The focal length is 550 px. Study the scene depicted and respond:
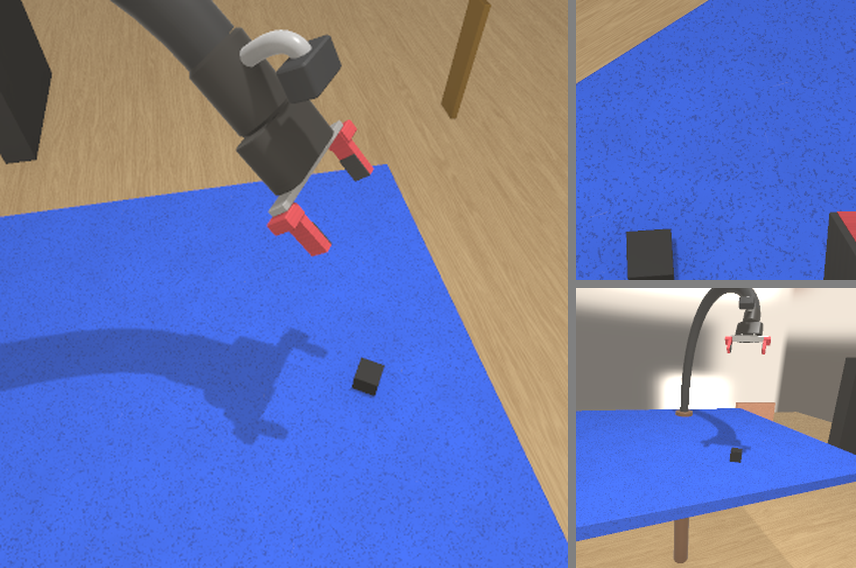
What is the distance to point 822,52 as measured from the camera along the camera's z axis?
0.491m

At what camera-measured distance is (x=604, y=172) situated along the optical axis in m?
0.435

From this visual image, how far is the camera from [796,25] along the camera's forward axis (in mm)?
501

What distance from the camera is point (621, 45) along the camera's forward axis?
156.5 cm
